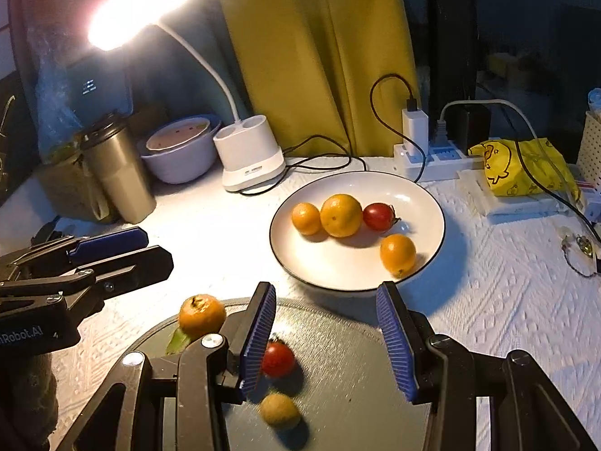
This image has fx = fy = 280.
Not the length, the width: how wide is the white plate @ (346,265)? Answer in cm.
17.5 centimeters
depth of the yellow bag @ (506,175)
Answer in cm.
26.9 centimeters
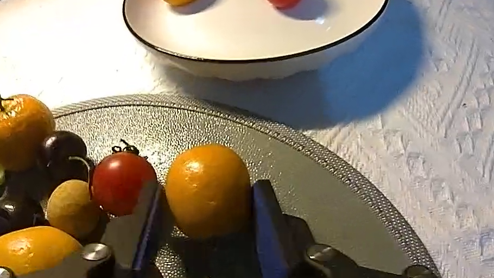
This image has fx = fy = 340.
Not the length, the width: how wide is the small orange @ (209,178)? Answer in cm.
3.0 centimeters
depth of the small orange @ (209,178)
Answer in cm.
11.1 centimeters
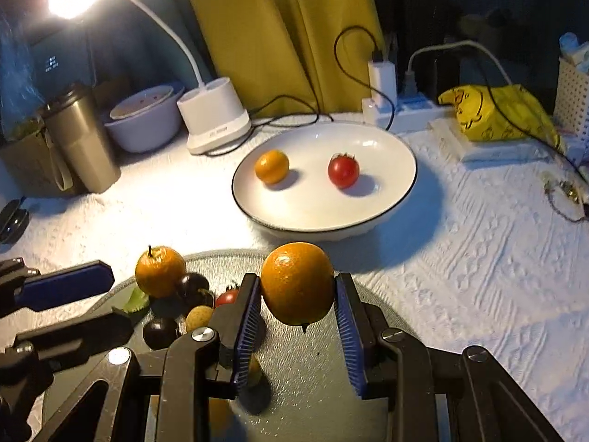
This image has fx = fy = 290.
Not the length, the width: how wide is the tomato @ (342,167)? Answer in cm.
2.9 centimeters
depth of the tomato @ (342,167)
Answer in cm.
26.0 centimeters
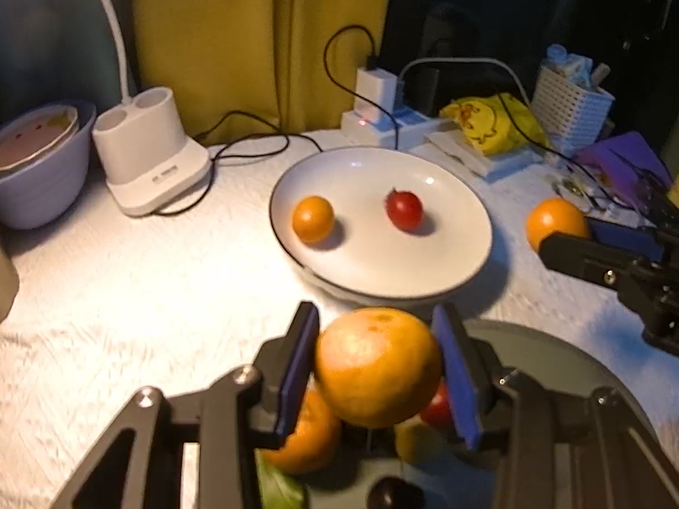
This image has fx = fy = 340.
Not the length, the width: how wide is the red cherry tomato @ (402,206)? Answer in cm.
3.5 centimeters
depth of the green leaf @ (282,495)
Answer in cm.
12.5 centimeters
